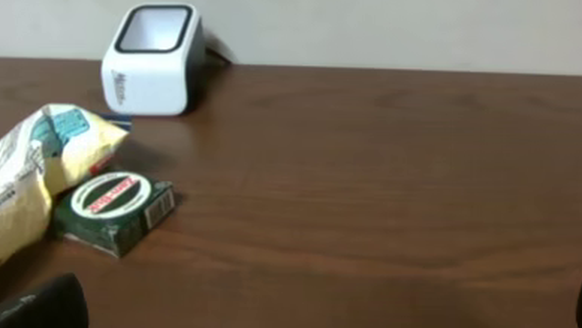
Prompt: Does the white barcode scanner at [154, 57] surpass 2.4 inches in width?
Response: yes

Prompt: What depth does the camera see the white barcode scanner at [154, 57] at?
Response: about 48.3 centimetres

